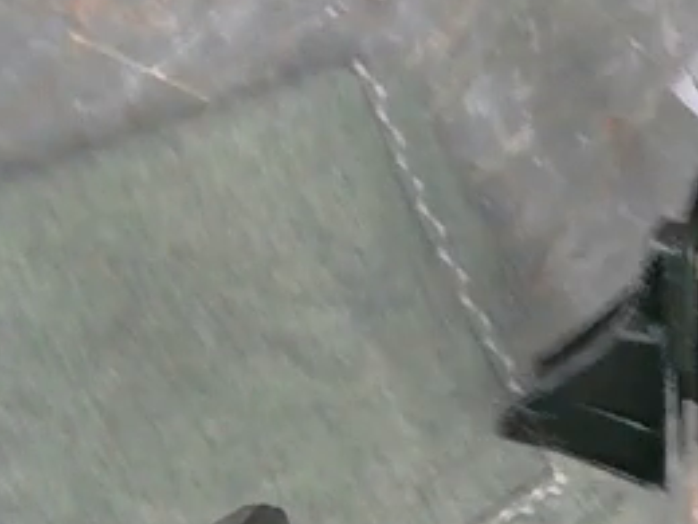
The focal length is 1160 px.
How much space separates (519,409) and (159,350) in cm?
14.3

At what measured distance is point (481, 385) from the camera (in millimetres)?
526

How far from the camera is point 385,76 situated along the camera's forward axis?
560 mm

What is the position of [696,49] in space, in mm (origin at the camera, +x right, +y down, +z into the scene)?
(196, -121, 644)

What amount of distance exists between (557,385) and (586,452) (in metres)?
0.030

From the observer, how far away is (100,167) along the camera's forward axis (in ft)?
1.613

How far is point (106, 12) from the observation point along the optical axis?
51.7 centimetres

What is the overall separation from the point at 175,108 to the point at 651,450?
0.799ft

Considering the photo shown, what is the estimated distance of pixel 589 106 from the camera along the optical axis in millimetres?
603

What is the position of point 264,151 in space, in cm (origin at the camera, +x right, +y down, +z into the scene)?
(-3.3, -4.6, 52.0)

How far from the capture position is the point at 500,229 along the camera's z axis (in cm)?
55.9

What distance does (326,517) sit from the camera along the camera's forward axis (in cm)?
48.1

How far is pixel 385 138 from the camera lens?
54.2 centimetres

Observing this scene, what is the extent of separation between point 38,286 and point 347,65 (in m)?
0.174

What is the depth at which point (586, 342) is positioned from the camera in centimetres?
44.6

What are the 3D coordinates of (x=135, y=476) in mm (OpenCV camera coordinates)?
(-78, 82, 459)

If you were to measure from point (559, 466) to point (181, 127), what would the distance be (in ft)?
0.722
